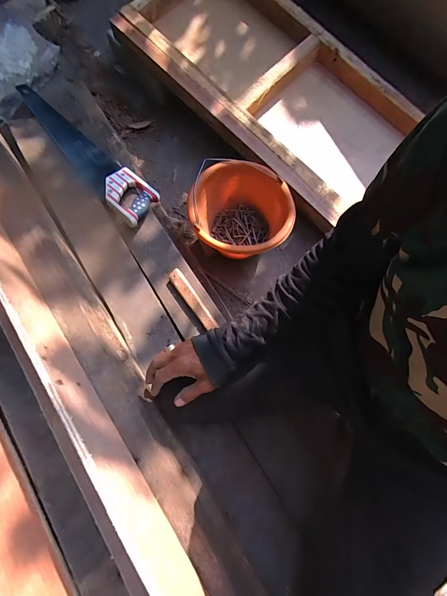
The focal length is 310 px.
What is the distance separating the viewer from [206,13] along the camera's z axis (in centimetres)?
95.7

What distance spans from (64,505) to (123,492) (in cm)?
22.4

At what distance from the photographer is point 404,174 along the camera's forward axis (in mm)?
248

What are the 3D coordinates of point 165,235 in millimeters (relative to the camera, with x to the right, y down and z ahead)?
(-143, -152, 750)

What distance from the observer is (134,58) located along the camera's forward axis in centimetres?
98.0

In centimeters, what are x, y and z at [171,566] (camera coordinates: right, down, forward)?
(-6.5, 33.8, 38.5)

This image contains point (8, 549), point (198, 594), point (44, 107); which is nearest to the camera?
point (198, 594)

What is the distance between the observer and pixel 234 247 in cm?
70.4

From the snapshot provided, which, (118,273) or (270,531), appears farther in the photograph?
(118,273)

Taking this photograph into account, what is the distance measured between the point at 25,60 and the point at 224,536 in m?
1.28

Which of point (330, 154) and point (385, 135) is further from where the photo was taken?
point (330, 154)

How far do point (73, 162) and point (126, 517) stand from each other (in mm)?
772

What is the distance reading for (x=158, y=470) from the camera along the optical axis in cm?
46.7

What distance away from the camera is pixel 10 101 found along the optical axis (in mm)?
882

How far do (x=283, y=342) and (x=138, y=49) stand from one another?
36.93 inches

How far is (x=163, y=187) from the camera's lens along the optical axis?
937mm

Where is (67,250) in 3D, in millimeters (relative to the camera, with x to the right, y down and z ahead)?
(-334, -102, 657)

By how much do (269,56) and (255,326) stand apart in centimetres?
99.4

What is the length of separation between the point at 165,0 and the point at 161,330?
3.211ft

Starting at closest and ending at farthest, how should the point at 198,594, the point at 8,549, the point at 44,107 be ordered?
the point at 198,594, the point at 8,549, the point at 44,107

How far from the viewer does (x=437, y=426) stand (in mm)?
315

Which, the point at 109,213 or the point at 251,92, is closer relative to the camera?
the point at 109,213

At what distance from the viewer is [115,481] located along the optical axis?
391 mm
